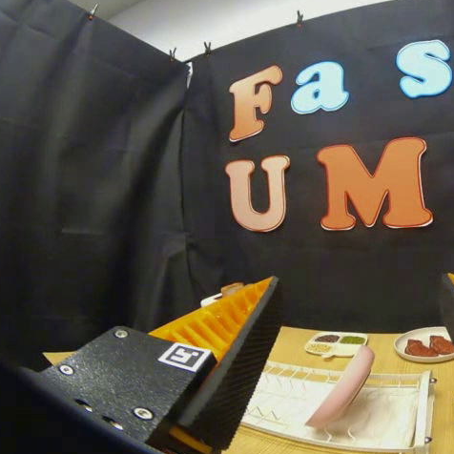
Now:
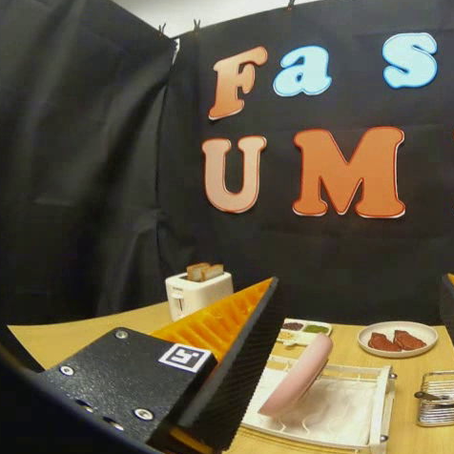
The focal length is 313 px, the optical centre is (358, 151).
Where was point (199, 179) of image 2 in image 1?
[225, 201]
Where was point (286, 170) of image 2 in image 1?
[311, 187]
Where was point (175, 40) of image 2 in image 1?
[187, 64]
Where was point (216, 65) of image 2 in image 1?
[232, 87]
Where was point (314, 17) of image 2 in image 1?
[325, 32]
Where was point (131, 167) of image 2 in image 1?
[156, 192]
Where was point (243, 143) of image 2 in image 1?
[266, 163]
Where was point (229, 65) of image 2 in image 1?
[244, 86]
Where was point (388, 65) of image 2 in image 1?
[404, 75]
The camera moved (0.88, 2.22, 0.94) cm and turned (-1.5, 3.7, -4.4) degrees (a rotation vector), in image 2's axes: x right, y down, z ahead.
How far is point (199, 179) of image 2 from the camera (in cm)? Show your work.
Match in image 1: (225, 201)
Lens distortion: too large to triangulate
Depth by eye ≈ 103.8 cm
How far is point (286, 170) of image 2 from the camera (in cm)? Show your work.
Match in image 1: (311, 187)
Lens distortion: too large to triangulate
Depth by eye ≈ 97.7 cm
